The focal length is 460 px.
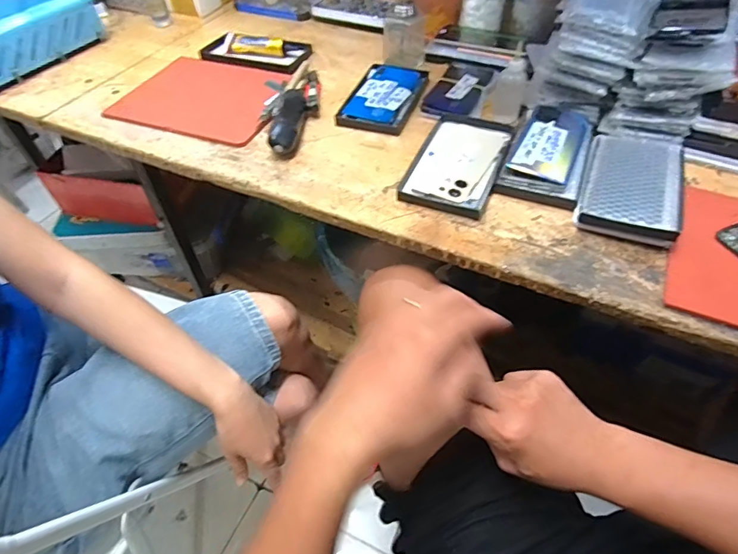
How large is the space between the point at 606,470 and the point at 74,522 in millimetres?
491

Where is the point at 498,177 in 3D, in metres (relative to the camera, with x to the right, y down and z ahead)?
(0.156, -0.119, 0.558)

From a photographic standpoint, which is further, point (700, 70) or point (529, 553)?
point (700, 70)

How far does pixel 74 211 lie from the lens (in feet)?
3.362

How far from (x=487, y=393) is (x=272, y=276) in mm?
917

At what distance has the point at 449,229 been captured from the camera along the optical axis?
525 mm

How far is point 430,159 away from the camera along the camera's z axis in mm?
603

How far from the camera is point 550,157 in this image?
0.558m

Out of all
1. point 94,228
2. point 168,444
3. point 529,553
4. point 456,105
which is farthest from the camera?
point 94,228

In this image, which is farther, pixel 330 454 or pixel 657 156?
pixel 657 156

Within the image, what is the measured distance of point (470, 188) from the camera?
1.819 feet

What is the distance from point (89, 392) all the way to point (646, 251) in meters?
0.639

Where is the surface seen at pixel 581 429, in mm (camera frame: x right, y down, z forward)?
(172, 124, 376)

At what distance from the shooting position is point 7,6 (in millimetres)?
694

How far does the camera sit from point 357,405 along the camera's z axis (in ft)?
0.991

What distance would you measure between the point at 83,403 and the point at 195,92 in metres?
0.473

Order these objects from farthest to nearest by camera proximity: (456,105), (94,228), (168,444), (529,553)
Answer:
(94,228)
(456,105)
(168,444)
(529,553)

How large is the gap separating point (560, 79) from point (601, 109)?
0.069 meters

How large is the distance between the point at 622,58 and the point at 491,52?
0.726 feet

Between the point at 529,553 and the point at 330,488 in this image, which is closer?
the point at 330,488

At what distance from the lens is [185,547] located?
37.43 inches

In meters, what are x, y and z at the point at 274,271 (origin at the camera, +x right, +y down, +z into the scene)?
(-0.254, -0.015, 1.240)

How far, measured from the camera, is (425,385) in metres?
0.300
